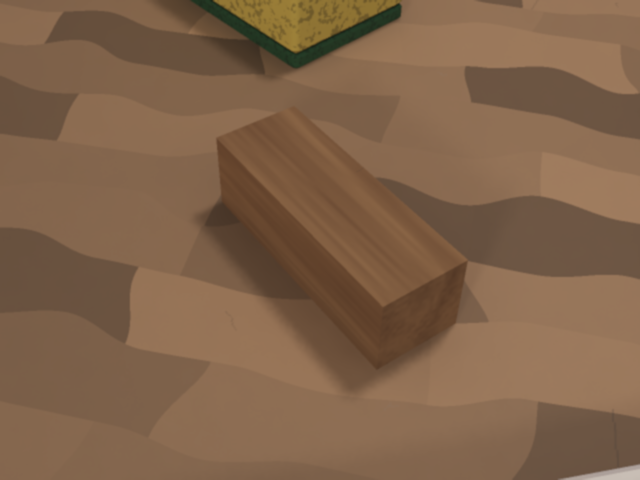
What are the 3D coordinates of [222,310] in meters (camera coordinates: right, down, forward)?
(-0.027, 0.019, 0.237)

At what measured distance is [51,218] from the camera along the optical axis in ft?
0.859

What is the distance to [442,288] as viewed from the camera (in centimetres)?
21.9

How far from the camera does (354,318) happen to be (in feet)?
0.730

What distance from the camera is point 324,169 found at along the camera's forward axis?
241mm

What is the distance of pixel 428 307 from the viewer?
0.220 meters

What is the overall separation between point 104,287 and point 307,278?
0.057 meters

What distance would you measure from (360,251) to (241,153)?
0.050 meters

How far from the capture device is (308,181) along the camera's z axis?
0.238m

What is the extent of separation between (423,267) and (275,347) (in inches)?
1.77

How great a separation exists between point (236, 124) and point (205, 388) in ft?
0.354

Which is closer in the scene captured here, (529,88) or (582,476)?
(582,476)

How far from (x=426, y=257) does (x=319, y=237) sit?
0.091 ft

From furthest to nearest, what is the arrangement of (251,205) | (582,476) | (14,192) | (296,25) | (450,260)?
(296,25), (14,192), (251,205), (450,260), (582,476)

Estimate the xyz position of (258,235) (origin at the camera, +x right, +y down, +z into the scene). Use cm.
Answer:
(-1.8, -0.1, 25.4)

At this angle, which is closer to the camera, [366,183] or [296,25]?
[366,183]

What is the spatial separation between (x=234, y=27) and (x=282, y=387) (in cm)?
16.7

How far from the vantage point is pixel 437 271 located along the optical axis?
0.215m

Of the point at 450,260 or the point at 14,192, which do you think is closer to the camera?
the point at 450,260

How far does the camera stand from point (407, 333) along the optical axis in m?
0.222

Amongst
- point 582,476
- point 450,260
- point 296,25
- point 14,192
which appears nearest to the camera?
point 582,476

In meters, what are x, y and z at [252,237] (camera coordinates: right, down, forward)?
(-0.020, -0.001, 0.257)

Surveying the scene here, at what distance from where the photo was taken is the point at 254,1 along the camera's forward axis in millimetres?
316
